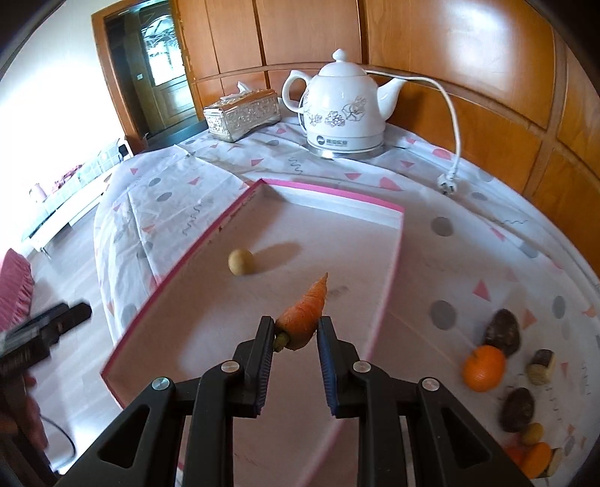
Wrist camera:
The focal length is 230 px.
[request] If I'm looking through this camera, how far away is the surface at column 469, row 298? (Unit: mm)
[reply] 179 mm.
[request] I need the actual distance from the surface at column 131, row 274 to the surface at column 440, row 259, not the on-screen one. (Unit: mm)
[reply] 369 mm.
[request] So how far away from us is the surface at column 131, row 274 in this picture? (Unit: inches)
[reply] 9.7 in.
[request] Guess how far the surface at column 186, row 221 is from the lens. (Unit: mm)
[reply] 301 mm.
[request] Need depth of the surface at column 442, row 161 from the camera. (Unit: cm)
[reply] 31.6 cm.
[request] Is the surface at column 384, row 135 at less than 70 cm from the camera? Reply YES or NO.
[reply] YES.
